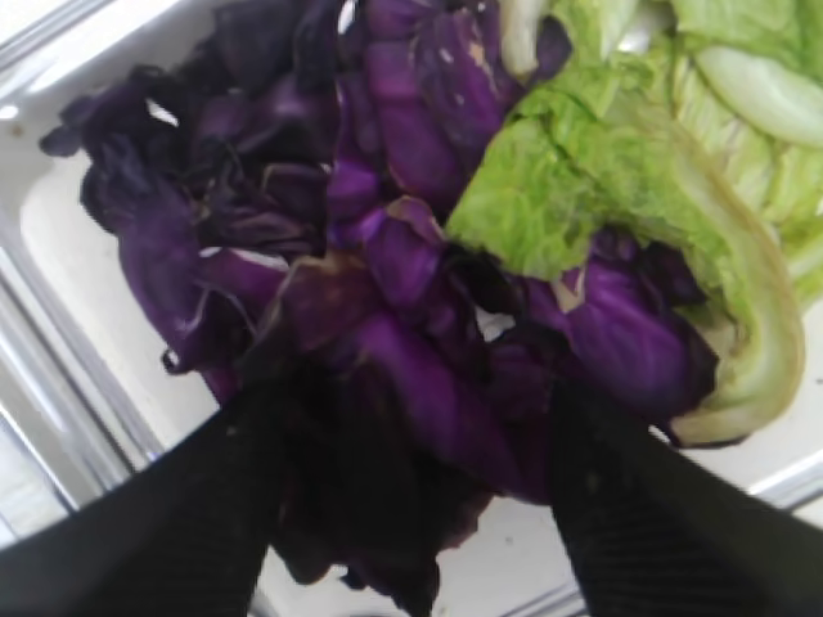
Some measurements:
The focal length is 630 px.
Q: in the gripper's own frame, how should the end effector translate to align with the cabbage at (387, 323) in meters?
Left by 0.006 metres, up by 0.017 metres
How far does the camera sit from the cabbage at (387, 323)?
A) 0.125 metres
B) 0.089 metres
A
